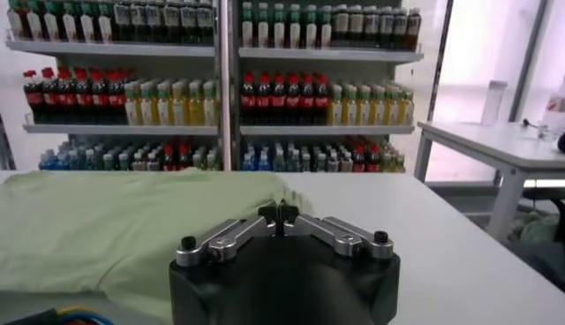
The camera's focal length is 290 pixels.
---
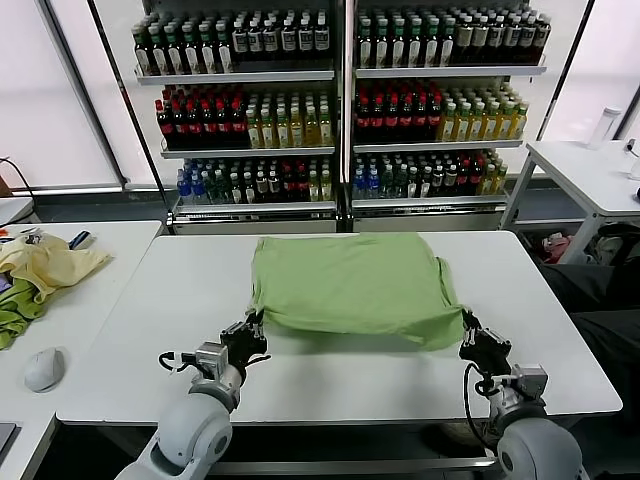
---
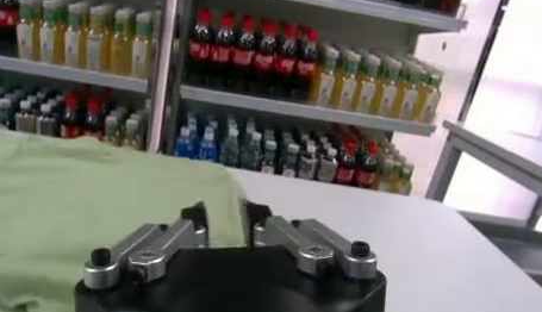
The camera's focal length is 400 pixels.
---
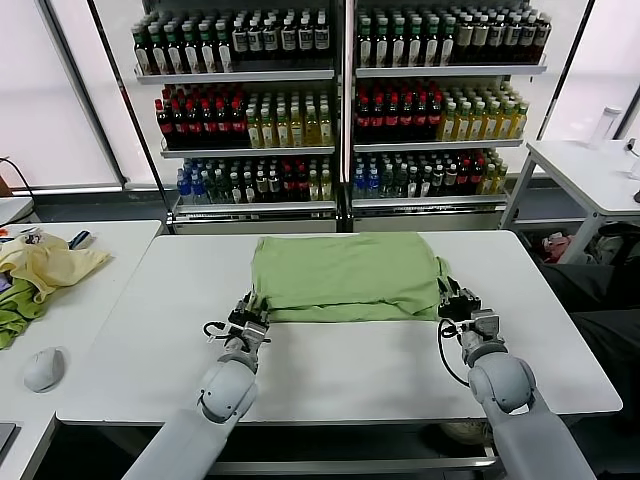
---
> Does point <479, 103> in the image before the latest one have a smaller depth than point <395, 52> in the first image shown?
no
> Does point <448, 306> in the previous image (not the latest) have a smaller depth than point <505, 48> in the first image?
yes
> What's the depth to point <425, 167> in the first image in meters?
approximately 1.34 m
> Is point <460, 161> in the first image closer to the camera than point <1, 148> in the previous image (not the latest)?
no
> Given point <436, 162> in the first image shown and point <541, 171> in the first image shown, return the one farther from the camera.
point <436, 162> in the first image shown
